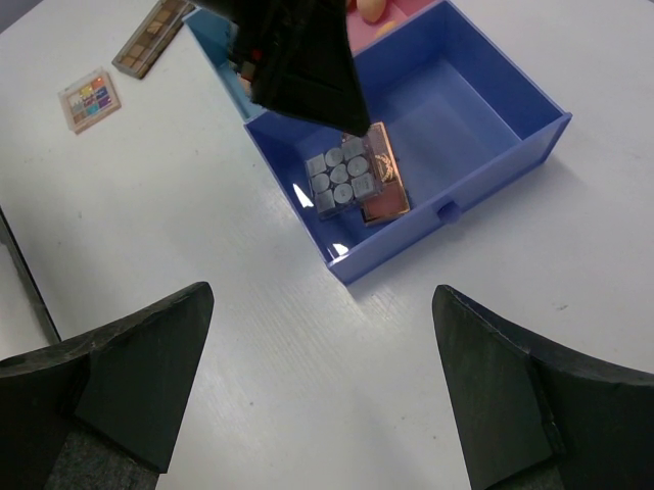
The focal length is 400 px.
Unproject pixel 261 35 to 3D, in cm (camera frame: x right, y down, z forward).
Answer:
(-4.1, -11.3, 21.7)

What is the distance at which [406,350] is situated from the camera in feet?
1.149

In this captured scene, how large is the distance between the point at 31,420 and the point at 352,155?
1.142 ft

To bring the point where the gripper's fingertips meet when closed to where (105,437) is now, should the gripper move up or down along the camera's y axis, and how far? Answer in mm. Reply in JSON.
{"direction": "down", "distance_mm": 22}

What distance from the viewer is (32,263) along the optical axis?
467 millimetres

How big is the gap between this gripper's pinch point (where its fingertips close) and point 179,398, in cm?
5.8

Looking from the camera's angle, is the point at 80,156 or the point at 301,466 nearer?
the point at 301,466

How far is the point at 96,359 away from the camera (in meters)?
0.080

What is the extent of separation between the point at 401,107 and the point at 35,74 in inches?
20.97

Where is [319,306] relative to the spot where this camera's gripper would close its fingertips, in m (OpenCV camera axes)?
(-0.010, 0.042, 0.229)

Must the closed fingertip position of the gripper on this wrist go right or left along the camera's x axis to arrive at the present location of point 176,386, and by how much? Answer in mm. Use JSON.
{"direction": "left", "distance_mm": 42}

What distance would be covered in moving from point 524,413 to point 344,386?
292 millimetres

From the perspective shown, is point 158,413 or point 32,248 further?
point 32,248

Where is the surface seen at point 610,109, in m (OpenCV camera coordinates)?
(0.261, -0.126, 0.377)

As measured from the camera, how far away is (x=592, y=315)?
327mm

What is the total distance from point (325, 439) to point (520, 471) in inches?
11.59

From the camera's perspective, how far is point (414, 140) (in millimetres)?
408

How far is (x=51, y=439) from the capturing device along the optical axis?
0.067 m

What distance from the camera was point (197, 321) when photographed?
5.36 inches

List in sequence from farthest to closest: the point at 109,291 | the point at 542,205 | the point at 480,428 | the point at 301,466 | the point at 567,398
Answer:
the point at 109,291 > the point at 542,205 > the point at 301,466 > the point at 480,428 > the point at 567,398

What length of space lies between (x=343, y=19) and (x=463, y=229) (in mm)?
221

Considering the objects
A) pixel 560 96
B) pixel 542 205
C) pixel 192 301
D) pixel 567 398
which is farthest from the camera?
pixel 560 96

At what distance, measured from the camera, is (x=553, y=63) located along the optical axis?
403mm

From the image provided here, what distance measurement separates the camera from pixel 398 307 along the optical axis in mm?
363

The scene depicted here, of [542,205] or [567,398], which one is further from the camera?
[542,205]

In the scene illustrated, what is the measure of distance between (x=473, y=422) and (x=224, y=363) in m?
0.319

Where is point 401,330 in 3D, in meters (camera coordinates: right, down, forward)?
(0.058, 0.078, 0.356)
